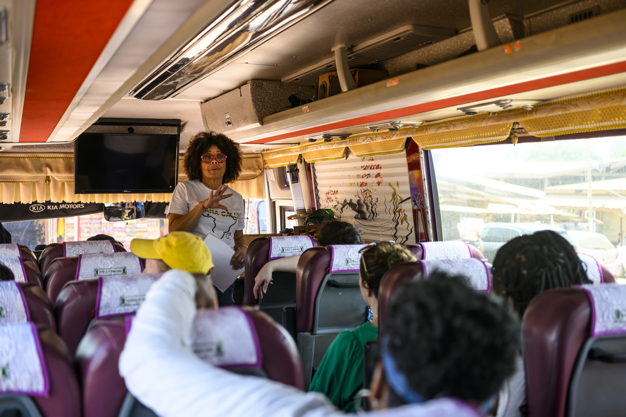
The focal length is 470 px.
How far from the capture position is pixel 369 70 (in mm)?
3840

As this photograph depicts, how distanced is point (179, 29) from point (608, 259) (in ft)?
10.7

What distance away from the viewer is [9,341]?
1186 millimetres

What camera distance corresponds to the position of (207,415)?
2.60 ft

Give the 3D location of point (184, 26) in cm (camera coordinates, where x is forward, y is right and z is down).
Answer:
(170, -47, -66)

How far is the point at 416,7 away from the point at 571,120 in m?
1.24

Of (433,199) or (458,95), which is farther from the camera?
(433,199)

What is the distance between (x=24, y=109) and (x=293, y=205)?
5.10 m

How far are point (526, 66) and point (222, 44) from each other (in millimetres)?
1808

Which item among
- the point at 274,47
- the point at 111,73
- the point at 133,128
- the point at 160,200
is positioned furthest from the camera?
the point at 160,200

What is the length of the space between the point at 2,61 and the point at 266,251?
191cm

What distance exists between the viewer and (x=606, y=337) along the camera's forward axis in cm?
137

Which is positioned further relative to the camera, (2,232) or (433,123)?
(2,232)

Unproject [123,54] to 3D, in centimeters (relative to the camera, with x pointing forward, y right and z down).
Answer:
(206, -84, -68)

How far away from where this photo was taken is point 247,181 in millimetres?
8375

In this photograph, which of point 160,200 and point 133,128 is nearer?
point 133,128

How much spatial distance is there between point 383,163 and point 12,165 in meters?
5.32

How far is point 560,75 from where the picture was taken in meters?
2.30

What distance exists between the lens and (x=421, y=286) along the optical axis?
821 millimetres

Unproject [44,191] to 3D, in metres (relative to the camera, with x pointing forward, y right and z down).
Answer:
(7.15, -4.12, -0.26)

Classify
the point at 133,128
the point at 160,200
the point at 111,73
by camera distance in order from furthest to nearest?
the point at 160,200, the point at 133,128, the point at 111,73

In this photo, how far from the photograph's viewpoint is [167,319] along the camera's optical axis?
101 centimetres

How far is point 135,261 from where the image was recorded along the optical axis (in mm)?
2717
